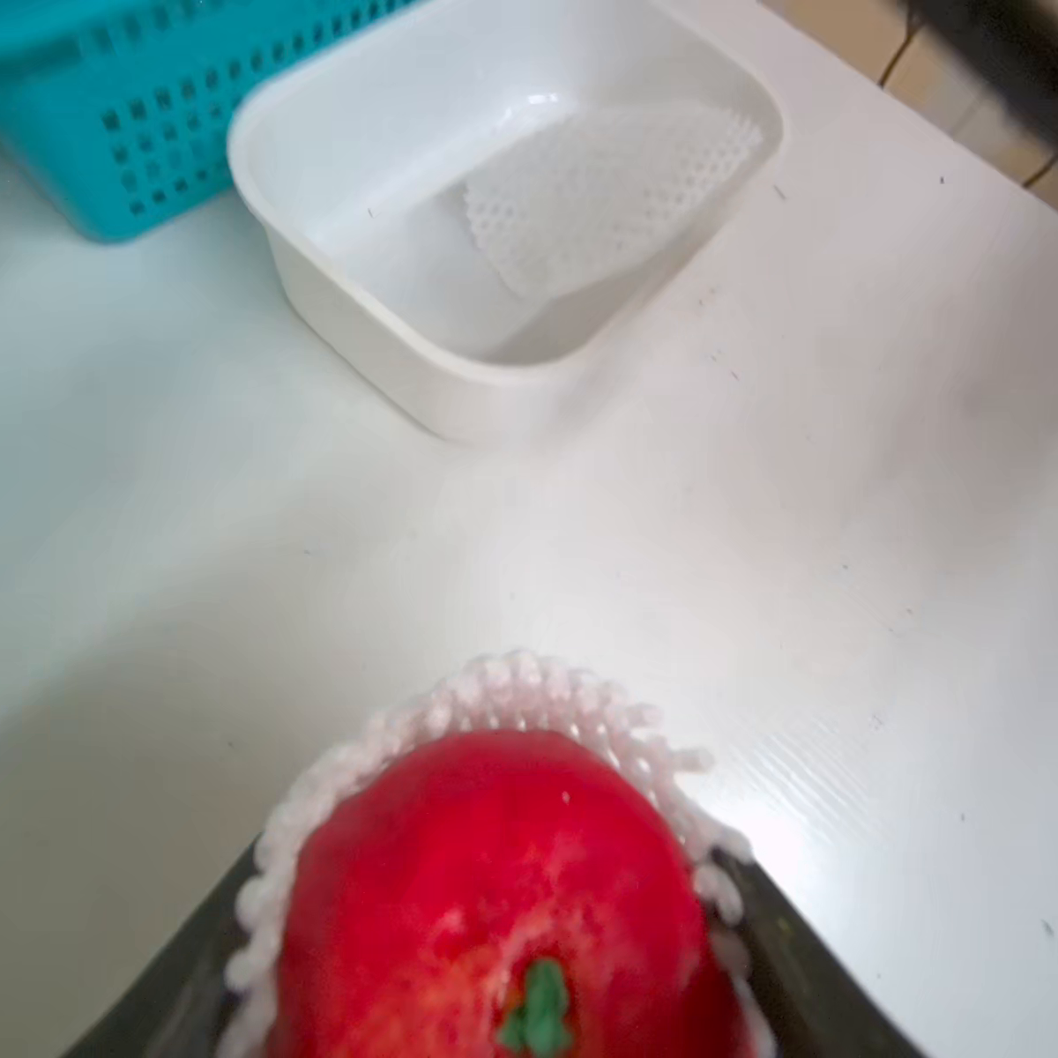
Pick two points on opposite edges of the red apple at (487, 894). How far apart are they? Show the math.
Actual size ≈ 4.9 cm
Edges: (291, 894), (694, 894)
Size in the image = 694 − 291 = 403 px
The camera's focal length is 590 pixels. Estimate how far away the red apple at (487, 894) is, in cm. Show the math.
Distance = focal length × actual size ÷ size in the image = 590 × 4.9 ÷ 403 = 7.2 cm
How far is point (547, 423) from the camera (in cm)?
26.4
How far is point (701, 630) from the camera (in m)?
0.241
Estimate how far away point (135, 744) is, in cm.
19.0
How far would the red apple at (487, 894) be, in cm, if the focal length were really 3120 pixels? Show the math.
Distance = focal length × actual size ÷ size in the image = 3120 × 4.9 ÷ 403 = 37.9 cm
